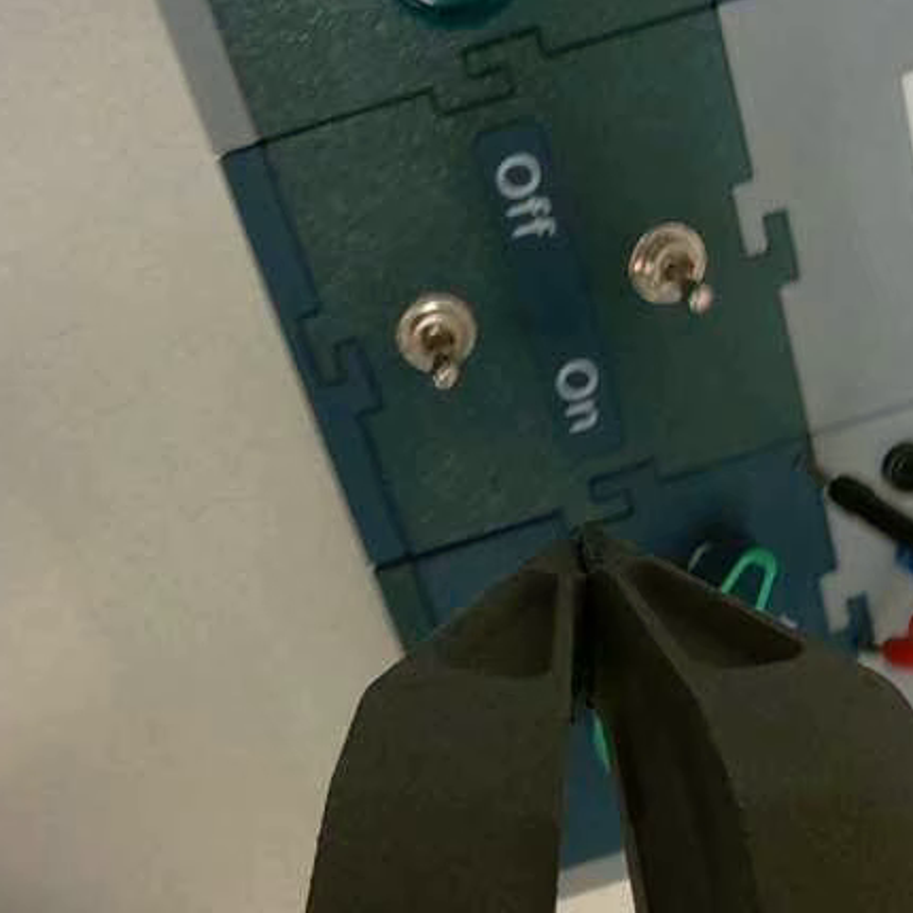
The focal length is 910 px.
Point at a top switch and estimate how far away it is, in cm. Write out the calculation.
Position in the image: (669, 274)
Opposite edges: (665, 304), (683, 223)
Span in pixels = √((683 − 665)² + (304 − 223)²) = 83 px
Actual span ≈ 1.8 cm
Distance from the camera = focal length × actual span / span in pixels = 910 × 1.8 / 83 = 19.7 cm
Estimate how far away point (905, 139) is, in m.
0.198
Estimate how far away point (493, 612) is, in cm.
10.3
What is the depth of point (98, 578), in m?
0.300
